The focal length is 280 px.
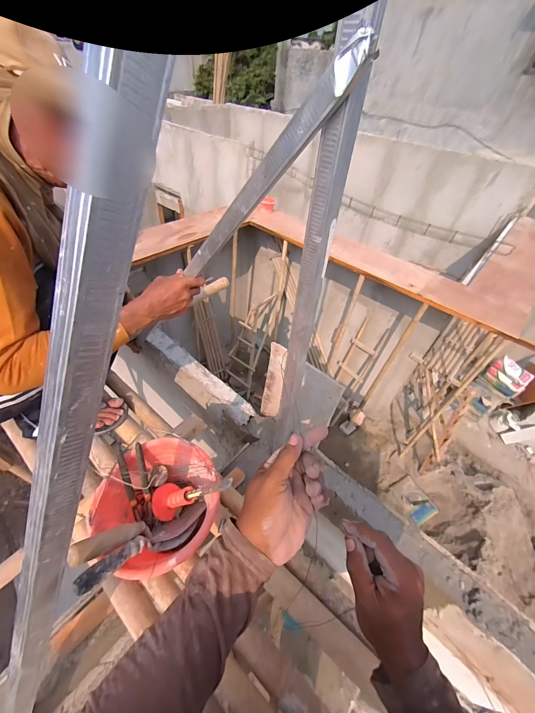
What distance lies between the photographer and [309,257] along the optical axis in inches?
16.62

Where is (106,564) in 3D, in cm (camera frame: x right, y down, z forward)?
(-26.1, 33.9, 46.2)

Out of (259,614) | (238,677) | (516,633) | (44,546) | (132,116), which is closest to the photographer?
(132,116)

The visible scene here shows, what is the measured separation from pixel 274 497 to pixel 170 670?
0.168 meters

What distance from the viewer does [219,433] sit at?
3.761ft

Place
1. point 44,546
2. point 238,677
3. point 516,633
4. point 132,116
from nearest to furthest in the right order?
point 132,116 → point 44,546 → point 238,677 → point 516,633

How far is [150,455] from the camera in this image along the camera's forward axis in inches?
25.50

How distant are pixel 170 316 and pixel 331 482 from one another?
0.668 metres

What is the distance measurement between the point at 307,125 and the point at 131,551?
697mm

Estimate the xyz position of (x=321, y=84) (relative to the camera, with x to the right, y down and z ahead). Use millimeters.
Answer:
(55, -277, 290)

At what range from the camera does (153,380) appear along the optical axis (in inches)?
55.58

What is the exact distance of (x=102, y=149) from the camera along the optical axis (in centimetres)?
14.7

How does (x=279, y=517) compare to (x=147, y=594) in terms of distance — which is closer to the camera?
(x=279, y=517)

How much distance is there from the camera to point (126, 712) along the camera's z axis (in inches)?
9.52

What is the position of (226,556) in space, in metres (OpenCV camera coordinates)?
(-0.042, 0.206, 0.292)

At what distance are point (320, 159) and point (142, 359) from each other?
1215mm

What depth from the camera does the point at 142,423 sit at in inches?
33.15

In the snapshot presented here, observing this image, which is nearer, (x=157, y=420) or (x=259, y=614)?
(x=259, y=614)

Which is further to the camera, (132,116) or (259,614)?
(259,614)

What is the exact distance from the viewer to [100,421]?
2.571 ft

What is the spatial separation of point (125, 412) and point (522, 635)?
1.126m

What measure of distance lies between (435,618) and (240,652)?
586 millimetres

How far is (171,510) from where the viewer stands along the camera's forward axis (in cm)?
63.1
